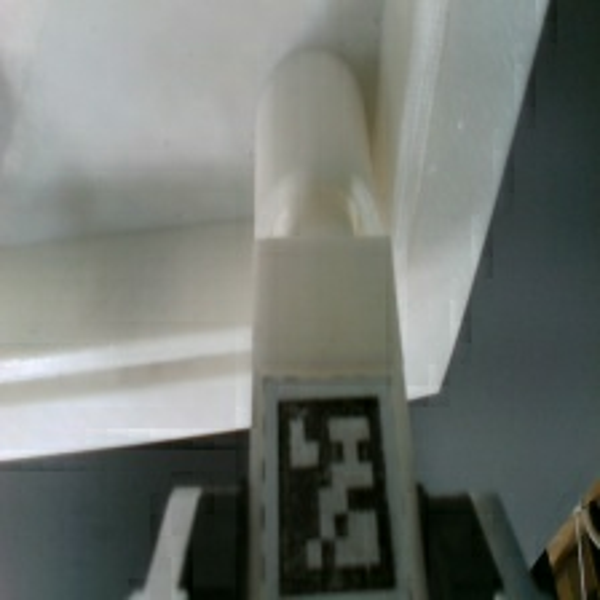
distance from camera to the spot at (x=204, y=352)? I need it in centimeters. No need to be exact.
Answer:
about 14 centimetres
distance from camera to the spot at (x=57, y=429)? I need it in centimeters. No need to be exact.
Answer:
about 14 centimetres
distance from camera to the spot at (x=577, y=250)? I need it in centimeters. No need to be exact.
Answer:
about 17 centimetres
distance from camera to the spot at (x=89, y=178)? I need it in centimeters. No need to be exact.
Answer:
about 14 centimetres
distance from camera to the spot at (x=515, y=298)? I need it in centimeters. No need to be exact.
Answer:
about 18 centimetres
distance from camera to the spot at (x=405, y=108)? I need it in centimeters. No need to be exact.
Answer:
about 10 centimetres
